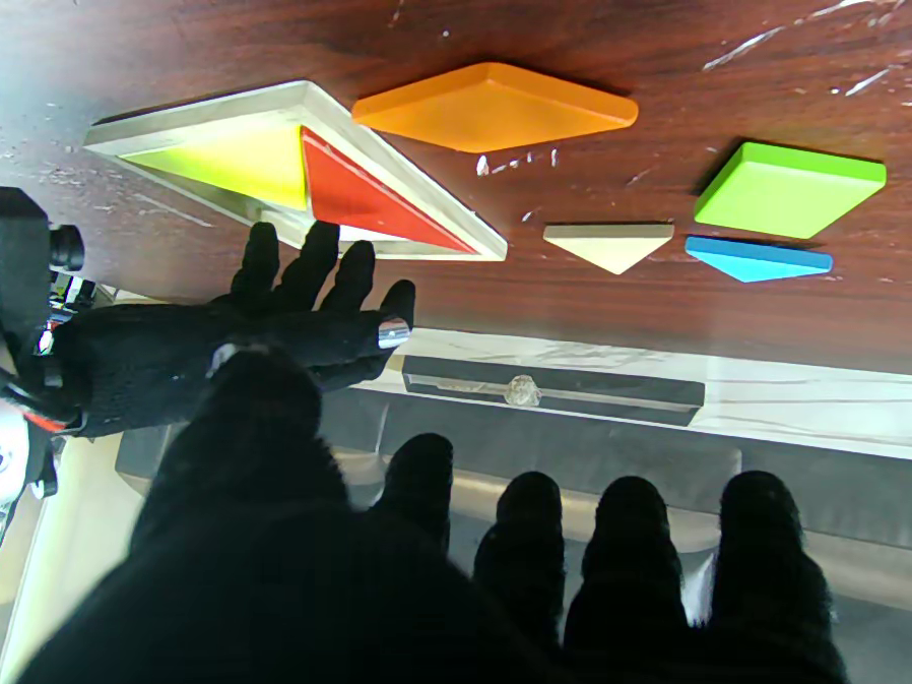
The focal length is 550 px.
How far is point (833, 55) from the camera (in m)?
0.14
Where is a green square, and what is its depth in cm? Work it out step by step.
Position in the image: (787, 187)
Edges: (712, 179), (860, 203)
Size in pixels = √((860 - 712)² + (203 - 179)²) = 150 px
Actual size ≈ 5.2 cm
Distance from the camera = focal length · actual size / size in pixels = 550 · 5.2 / 150 = 19.1 cm
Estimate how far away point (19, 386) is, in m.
0.18
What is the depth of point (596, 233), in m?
0.28
